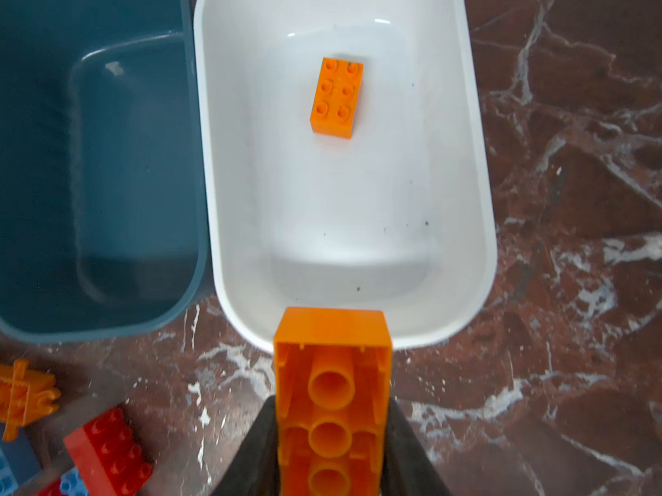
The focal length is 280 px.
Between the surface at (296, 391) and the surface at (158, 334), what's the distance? 0.216 m
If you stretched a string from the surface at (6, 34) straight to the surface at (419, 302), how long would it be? 0.358 m
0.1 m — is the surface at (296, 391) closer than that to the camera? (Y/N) Y
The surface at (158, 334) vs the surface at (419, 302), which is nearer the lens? The surface at (419, 302)
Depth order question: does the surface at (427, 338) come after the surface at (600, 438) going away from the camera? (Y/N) N
